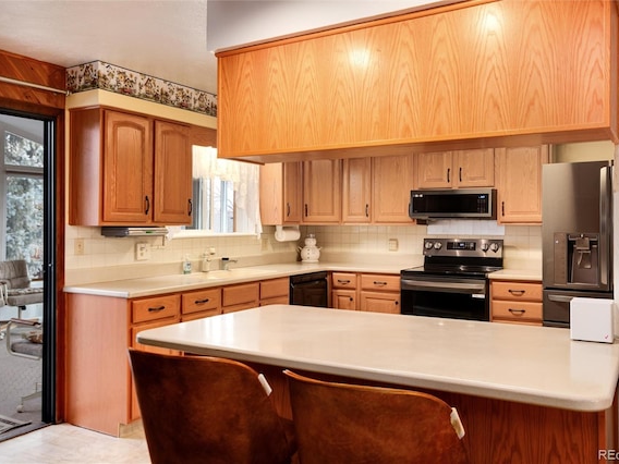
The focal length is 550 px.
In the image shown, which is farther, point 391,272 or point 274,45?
point 391,272

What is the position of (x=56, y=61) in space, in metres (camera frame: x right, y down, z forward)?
(-1.65, -1.11, 3.60)

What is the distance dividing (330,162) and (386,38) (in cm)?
334

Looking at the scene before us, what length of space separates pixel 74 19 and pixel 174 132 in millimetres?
1306

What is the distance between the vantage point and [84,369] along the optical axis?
3.63 meters

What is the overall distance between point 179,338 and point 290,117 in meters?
0.98

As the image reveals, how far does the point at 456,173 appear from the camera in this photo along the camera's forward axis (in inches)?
184

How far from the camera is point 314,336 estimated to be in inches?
80.4

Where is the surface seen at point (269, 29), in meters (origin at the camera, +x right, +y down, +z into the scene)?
(-0.16, -0.83, 2.24)

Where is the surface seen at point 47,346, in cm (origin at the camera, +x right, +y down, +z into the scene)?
(-176, 77, 372)

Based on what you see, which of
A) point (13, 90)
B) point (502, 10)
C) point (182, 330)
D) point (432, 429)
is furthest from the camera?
point (13, 90)

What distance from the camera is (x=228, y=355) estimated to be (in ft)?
6.18

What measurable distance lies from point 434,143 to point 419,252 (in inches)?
129

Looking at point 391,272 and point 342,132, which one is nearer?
point 342,132

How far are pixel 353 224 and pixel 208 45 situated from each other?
10.2 feet

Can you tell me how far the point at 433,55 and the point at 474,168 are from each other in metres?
2.80

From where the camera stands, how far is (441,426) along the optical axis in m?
1.29

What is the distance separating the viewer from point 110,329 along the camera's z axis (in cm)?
345

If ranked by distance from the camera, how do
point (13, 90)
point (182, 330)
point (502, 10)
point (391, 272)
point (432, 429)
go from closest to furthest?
1. point (432, 429)
2. point (502, 10)
3. point (182, 330)
4. point (13, 90)
5. point (391, 272)

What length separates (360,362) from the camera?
5.44 feet

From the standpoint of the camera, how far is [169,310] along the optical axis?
11.7 feet

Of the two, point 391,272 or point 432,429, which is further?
point 391,272

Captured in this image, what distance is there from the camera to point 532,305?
4.02m
